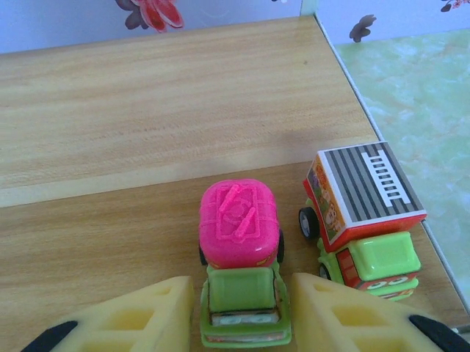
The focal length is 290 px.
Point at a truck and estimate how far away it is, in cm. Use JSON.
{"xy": [361, 210], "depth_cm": 8.6}
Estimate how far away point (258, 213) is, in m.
0.09
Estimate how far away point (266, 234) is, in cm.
8.6
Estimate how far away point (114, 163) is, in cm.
14.1
